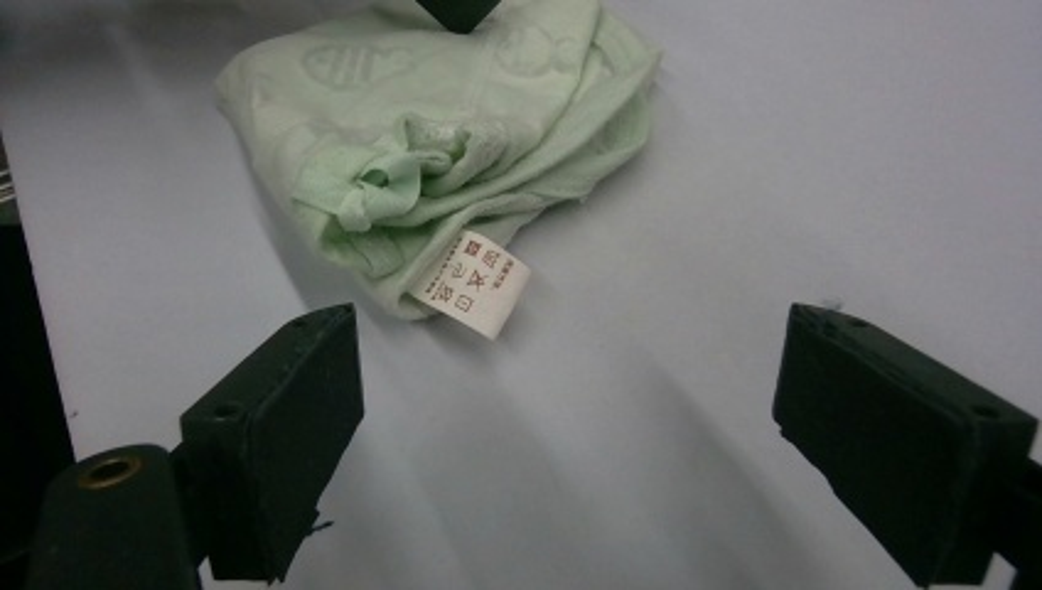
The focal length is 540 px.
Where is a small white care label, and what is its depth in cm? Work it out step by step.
Pixel: (473, 283)
Endpoints: (438, 261), (513, 303)
Span in the image = sqrt((513 - 438)**2 + (303 - 261)**2) = 86 px
Actual span ~ 2.4 cm
Depth = focal length * actual span / span in the image = 540 * 2.4 / 86 = 15.1 cm
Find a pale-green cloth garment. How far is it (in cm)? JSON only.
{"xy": [423, 131], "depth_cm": 14.1}
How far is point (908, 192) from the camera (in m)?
0.16
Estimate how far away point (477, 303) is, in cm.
13.6
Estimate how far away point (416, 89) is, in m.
0.16
